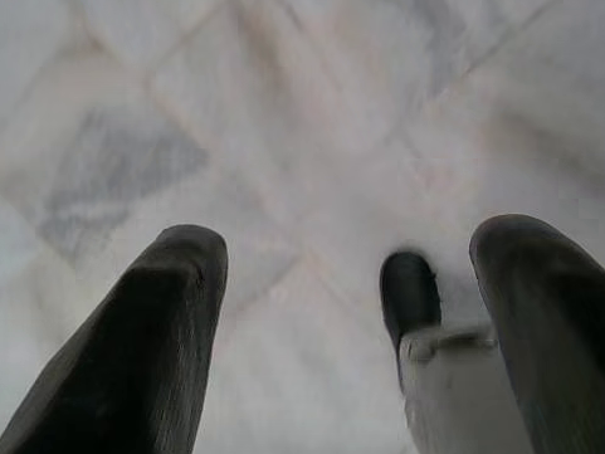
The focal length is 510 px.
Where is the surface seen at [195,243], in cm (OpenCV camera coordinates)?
(-1.8, 0.3, 8.9)

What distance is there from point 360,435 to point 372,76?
44.9 cm

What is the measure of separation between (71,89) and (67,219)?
0.17 meters

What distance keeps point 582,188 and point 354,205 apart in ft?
0.90

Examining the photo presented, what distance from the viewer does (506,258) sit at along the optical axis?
8.7cm

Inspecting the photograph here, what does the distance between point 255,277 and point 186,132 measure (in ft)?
0.67

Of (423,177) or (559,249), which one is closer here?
(559,249)

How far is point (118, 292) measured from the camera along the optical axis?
7.3 centimetres

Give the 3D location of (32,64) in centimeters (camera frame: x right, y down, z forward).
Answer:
(-35.9, -21.6, 68.7)

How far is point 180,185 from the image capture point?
0.67 meters

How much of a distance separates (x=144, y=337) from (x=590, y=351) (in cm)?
5.6

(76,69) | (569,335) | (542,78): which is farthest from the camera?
(76,69)

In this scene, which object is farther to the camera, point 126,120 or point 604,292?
point 126,120

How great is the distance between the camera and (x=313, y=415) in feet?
2.14

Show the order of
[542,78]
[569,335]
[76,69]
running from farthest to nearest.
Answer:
[76,69] → [542,78] → [569,335]

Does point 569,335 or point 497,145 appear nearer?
point 569,335

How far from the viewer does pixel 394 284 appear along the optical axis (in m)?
0.61

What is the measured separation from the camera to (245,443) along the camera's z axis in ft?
2.18

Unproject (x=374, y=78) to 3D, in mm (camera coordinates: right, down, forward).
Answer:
(88, -182, 621)

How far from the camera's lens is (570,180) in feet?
1.96

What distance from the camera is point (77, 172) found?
0.69 metres

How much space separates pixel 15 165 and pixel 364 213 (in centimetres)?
47.0

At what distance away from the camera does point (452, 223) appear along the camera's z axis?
61.7cm
